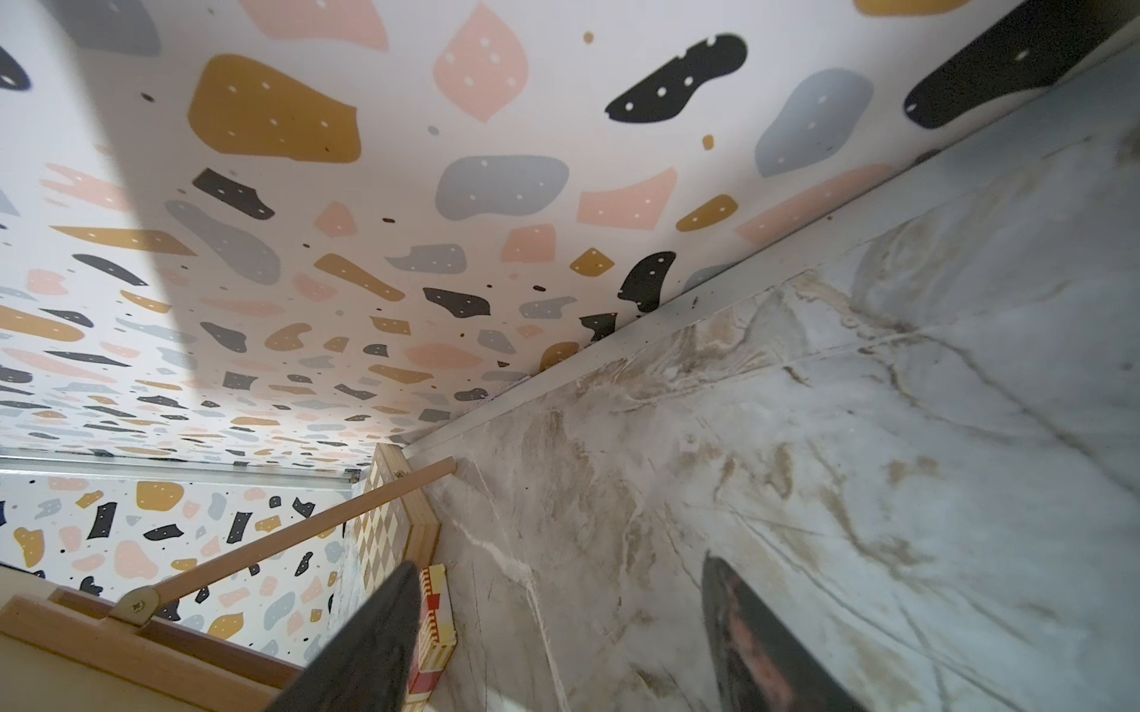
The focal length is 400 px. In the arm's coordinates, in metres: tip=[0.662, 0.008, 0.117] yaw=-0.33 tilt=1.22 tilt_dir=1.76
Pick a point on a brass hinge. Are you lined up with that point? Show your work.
Brass hinge: pixel (139, 601)
Spot straight below the gripper: (768, 584)
Offset right in the picture ≈ -0.301 m
Offset up in the picture ≈ -0.013 m
Picture right, in the arm's axes = (cos(yaw), sin(yaw)) = (cos(-0.33), sin(-0.33)) = (0.946, -0.324)
Picture up, in the arm's axes = (-sin(yaw), cos(yaw)) = (0.324, 0.946)
Move = offset right × picture right + offset up × picture up = -0.301 × (0.946, -0.324) + (-0.013) × (0.324, 0.946) = (-0.289, 0.085) m
Target = tip + move = (0.662, 0.008) + (-0.289, 0.085) = (0.373, 0.093) m
Length of the move = √((-0.289)² + 0.085²) = 0.301 m
Lined up (within 0.02 m)? 0.301 ≥ 0.02, so no
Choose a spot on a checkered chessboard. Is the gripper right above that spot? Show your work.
Checkered chessboard: pixel (386, 530)
Spot straight below the gripper: (768, 584)
Offset right in the picture ≈ -0.404 m
Offset up in the picture ≈ 0.046 m
Picture right, in the arm's axes = (cos(yaw), sin(yaw)) = (cos(-0.33), sin(-0.33)) = (0.946, -0.324)
Picture up, in the arm's axes = (-sin(yaw), cos(yaw)) = (0.324, 0.946)
Move = offset right × picture right + offset up × picture up = -0.404 × (0.946, -0.324) + 0.046 × (0.324, 0.946) = (-0.367, 0.174) m
Target = tip + move = (0.662, 0.008) + (-0.367, 0.174) = (0.295, 0.182) m
Length of the move = √((-0.367)² + 0.174²) = 0.406 m
Lined up (within 0.02 m)? 0.406 ≥ 0.02, so no
